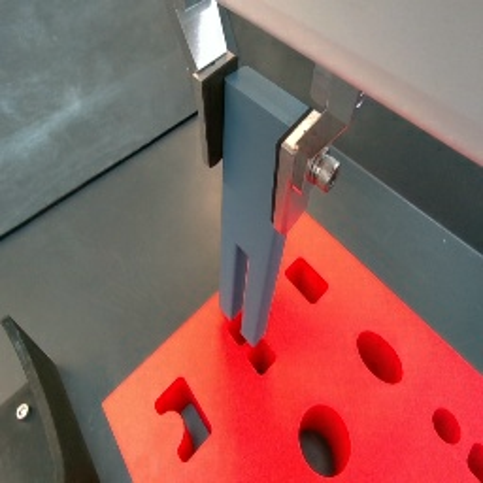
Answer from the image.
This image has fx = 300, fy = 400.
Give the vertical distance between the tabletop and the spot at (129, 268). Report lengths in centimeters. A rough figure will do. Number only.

0

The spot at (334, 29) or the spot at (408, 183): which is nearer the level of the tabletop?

spot at (408, 183)

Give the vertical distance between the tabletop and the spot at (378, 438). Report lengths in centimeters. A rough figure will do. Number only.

5

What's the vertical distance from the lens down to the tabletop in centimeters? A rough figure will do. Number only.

27

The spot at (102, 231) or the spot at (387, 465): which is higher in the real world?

spot at (387, 465)

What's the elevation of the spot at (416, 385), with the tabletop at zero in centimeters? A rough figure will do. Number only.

5

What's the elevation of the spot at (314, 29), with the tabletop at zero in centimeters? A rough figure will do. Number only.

24

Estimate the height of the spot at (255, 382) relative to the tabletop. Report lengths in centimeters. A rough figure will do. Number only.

5

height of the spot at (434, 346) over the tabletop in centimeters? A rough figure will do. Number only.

5

